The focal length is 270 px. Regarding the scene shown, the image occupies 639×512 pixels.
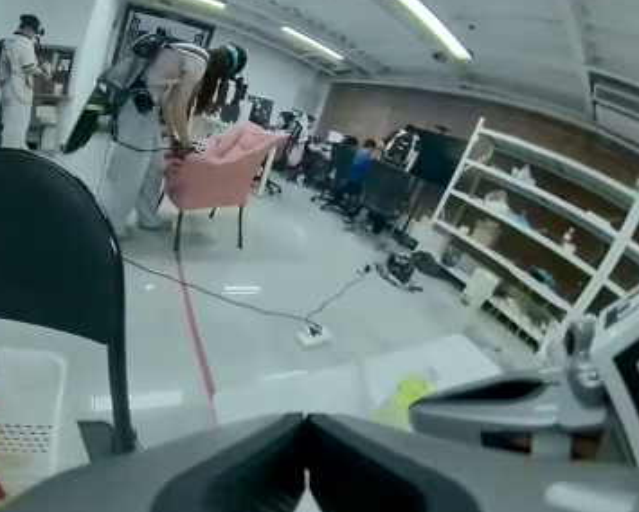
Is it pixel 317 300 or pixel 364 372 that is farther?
pixel 317 300

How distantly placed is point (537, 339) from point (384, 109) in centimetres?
451.6

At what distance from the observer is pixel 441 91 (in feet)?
12.89

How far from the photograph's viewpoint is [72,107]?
7.849ft

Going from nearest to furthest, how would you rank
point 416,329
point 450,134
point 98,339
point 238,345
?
point 98,339, point 238,345, point 416,329, point 450,134

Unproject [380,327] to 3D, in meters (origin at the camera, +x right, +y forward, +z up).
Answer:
(0.399, 1.701, -0.456)

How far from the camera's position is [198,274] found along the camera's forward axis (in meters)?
1.46

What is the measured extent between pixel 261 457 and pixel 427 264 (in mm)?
3356

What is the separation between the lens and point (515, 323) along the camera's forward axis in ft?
9.12

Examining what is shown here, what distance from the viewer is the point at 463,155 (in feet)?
10.30

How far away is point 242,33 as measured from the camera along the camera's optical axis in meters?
4.32

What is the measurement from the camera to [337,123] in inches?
226.19

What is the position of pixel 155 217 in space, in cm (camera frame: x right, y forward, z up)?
(-112.2, 168.7, 28.5)

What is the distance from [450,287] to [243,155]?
2.69m

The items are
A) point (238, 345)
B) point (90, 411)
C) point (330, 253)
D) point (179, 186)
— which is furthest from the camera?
point (330, 253)

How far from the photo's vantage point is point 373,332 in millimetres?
1608

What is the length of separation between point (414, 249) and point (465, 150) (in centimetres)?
153.2

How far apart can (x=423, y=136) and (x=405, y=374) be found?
13.202 ft

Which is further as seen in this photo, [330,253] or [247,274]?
[330,253]

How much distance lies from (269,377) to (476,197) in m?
3.53

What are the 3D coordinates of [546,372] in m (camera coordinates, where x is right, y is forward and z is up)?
(0.166, 0.155, -0.080)

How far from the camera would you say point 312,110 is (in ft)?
19.45

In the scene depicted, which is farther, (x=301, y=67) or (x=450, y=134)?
(x=301, y=67)
